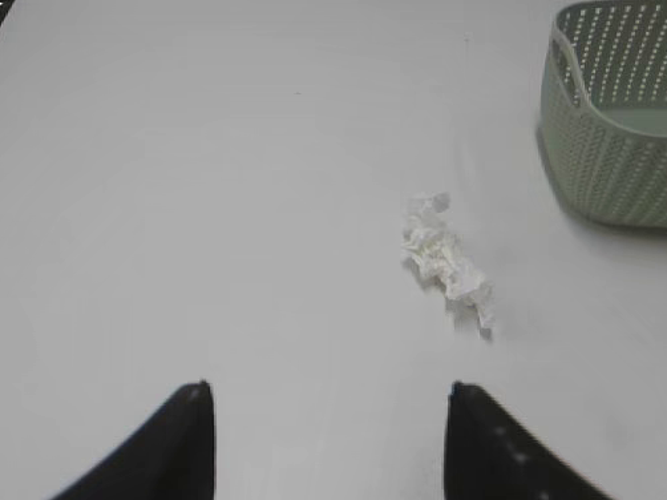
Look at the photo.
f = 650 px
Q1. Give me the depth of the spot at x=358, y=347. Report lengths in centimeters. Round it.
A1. 37 cm

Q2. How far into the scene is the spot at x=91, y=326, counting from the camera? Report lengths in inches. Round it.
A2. 15 in

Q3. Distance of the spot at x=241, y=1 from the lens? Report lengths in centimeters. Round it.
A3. 61 cm

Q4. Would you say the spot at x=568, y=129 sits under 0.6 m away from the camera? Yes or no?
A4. yes

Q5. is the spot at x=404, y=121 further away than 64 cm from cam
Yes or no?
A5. no

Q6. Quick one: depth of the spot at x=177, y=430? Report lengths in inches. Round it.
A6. 4 in

